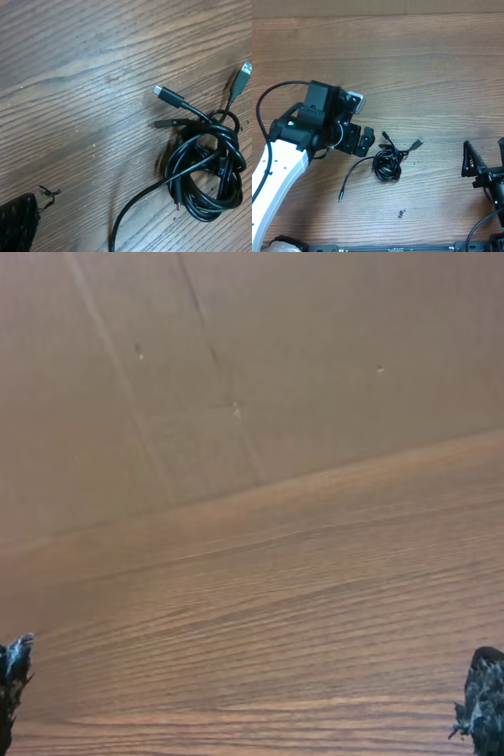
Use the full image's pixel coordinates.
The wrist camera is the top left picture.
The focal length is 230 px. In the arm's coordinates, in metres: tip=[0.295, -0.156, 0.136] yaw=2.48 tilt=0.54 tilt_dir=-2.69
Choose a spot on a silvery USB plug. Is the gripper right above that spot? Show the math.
Silvery USB plug: pixel (245, 72)
Where the gripper would land: (113, 161)
Gap right in the picture ≈ 0.140 m
Gap up in the picture ≈ 0.098 m
Picture right, in the arm's axes = (cos(yaw), sin(yaw)) = (cos(2.48), sin(2.48)) = (-0.789, 0.614)
Picture up, in the arm's axes = (-sin(yaw), cos(yaw)) = (-0.614, -0.789)
Move = gap right × picture right + gap up × picture up = 0.140 × (-0.789, 0.614) + 0.098 × (-0.614, -0.789) = (-0.171, 0.009) m
New position = tip + move = (0.295, -0.156) + (-0.171, 0.009) = (0.124, -0.147) m
Distance to move = √((-0.171)² + 0.009²) = 0.171 m
Lined up (within 0.02 m)? 0.171 ≥ 0.02, so no
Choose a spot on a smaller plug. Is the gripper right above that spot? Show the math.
Smaller plug: pixel (161, 92)
Where the gripper would land: (113, 161)
Gap right in the picture ≈ 0.038 m
Gap up in the picture ≈ 0.067 m
Picture right, in the arm's axes = (cos(yaw), sin(yaw)) = (cos(2.48), sin(2.48)) = (-0.789, 0.614)
Picture up, in the arm's axes = (-sin(yaw), cos(yaw)) = (-0.614, -0.789)
Move = gap right × picture right + gap up × picture up = 0.038 × (-0.789, 0.614) + 0.067 × (-0.614, -0.789) = (-0.071, -0.030) m
New position = tip + move = (0.295, -0.156) + (-0.071, -0.030) = (0.224, -0.186) m
Distance to move = √((-0.071)² + (-0.030)²) = 0.077 m
Lined up (within 0.02 m)? 0.077 ≥ 0.02, so no
